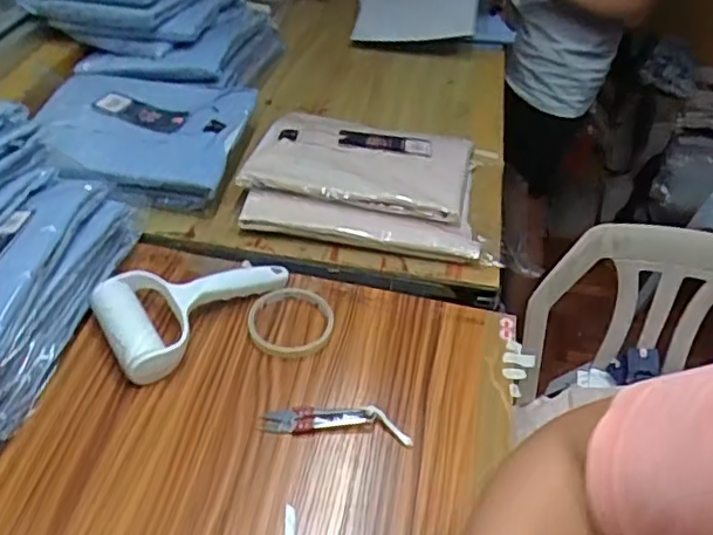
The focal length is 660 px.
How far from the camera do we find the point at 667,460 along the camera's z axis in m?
0.293

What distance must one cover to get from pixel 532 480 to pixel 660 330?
2.751 ft

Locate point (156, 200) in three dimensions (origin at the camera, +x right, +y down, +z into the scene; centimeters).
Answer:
(-23.5, -7.8, 77.9)

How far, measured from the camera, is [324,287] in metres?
0.719

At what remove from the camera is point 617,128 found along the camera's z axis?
73.78 inches

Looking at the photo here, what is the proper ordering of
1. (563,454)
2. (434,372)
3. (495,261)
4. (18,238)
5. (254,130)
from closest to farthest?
(563,454), (18,238), (434,372), (495,261), (254,130)

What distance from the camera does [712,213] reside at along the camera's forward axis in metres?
1.701

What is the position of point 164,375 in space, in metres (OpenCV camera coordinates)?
(-0.178, 0.100, 0.616)

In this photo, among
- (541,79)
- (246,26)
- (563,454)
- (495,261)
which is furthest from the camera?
(541,79)

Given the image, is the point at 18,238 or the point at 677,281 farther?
the point at 677,281

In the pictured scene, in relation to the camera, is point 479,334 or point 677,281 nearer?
point 479,334

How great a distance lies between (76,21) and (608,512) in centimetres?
89.9

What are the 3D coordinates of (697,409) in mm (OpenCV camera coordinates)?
(148, 61, 287)

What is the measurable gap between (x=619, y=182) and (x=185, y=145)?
165.5 centimetres

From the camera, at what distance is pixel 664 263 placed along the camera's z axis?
102.2 centimetres

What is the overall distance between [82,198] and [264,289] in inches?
7.79

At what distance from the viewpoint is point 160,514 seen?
0.538m

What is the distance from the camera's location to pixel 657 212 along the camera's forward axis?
82.43 inches

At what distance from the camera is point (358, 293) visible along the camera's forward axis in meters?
0.727

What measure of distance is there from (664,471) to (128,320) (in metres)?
0.480

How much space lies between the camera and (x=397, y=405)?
0.623 m

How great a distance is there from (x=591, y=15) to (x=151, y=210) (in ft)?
3.034

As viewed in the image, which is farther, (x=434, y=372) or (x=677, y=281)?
(x=677, y=281)
